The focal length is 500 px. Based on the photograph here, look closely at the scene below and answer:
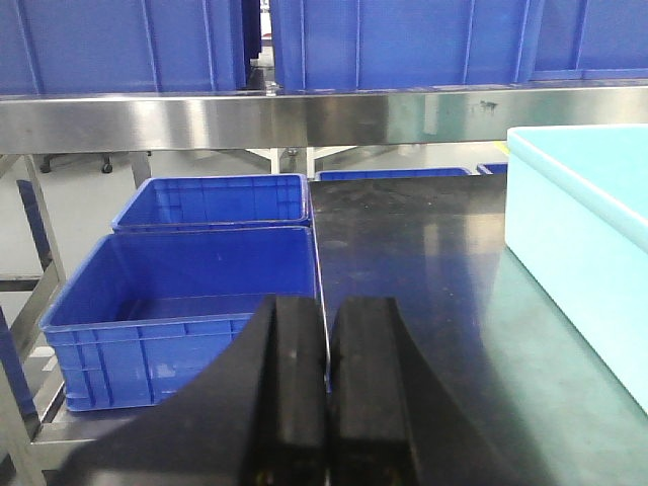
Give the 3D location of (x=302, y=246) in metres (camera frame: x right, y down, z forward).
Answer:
(-0.019, 0.053, 1.008)

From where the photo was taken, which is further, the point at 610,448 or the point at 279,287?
the point at 279,287

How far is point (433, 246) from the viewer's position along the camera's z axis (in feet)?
1.460

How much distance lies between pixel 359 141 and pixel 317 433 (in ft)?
1.738

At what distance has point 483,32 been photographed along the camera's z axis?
0.608 metres

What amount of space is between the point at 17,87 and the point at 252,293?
0.580 metres

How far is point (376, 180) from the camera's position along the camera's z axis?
1.948ft

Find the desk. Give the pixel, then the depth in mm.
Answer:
[436,303], 368 mm

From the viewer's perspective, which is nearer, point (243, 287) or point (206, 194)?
point (243, 287)

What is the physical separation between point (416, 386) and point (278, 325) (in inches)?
1.26

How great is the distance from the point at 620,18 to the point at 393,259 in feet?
1.618

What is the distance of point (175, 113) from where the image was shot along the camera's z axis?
564 millimetres

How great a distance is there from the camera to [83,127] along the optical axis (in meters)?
0.563

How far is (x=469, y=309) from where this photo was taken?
0.360 meters

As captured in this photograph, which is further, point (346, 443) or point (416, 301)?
point (416, 301)

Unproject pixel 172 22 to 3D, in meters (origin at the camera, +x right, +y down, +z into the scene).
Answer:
(-0.155, -0.221, 0.565)

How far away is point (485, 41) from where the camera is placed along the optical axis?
612mm

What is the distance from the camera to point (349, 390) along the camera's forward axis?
83mm
